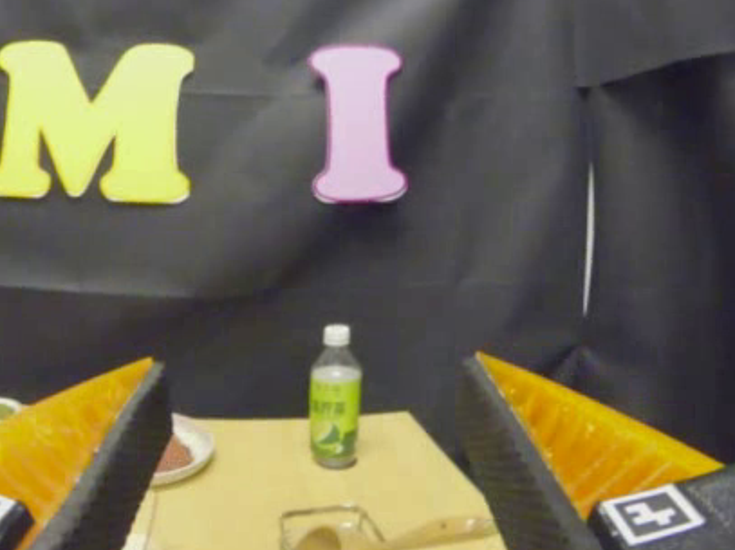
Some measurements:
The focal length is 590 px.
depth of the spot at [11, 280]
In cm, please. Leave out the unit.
82.7
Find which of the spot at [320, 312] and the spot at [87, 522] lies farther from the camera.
spot at [320, 312]
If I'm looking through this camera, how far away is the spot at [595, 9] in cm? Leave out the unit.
91.4
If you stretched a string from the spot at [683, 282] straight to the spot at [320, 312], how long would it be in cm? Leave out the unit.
61.1
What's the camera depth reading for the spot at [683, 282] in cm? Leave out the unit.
85.9
